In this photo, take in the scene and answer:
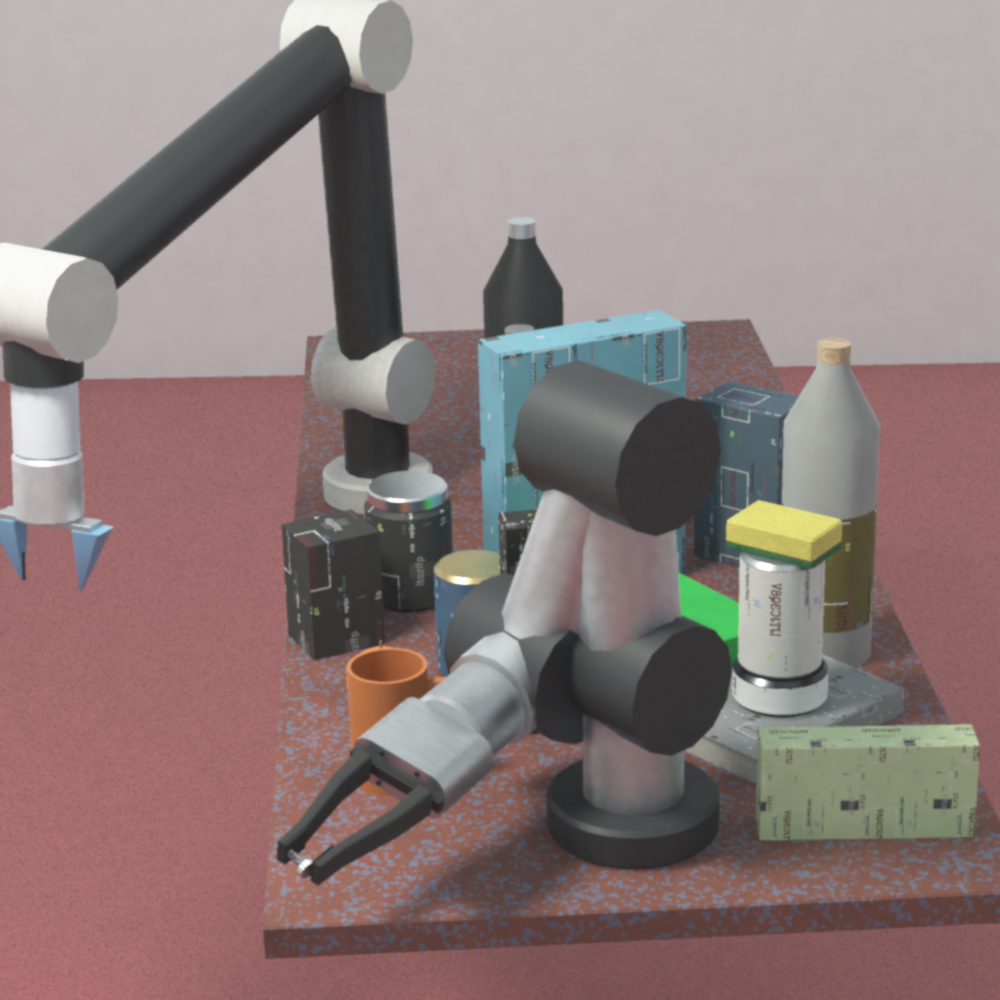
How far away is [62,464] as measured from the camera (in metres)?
2.15

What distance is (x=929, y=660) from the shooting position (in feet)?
12.21

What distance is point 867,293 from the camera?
16.382 feet

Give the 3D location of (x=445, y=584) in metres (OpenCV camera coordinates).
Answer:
(-0.050, 0.078, 2.165)

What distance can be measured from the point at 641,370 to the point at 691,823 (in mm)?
574

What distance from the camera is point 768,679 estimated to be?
6.764ft

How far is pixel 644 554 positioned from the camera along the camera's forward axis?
1807mm

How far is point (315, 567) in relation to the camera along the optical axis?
221.8cm

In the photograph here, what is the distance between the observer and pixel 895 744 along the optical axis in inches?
74.50

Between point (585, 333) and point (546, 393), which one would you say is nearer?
point (546, 393)

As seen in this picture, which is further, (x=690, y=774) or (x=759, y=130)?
(x=759, y=130)

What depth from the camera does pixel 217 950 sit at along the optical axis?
2999 mm

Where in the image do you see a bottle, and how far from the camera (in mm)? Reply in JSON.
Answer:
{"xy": [837, 489], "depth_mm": 2138}

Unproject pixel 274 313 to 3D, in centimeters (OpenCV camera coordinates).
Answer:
(-48.4, -40.0, 502.5)

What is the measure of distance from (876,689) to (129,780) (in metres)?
1.59

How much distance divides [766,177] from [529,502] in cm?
273.2

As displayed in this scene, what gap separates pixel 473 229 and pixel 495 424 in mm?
2712

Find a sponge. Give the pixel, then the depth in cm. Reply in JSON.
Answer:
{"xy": [784, 534], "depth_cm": 201.4}

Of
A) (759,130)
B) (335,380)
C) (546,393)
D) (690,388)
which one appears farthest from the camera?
(759,130)
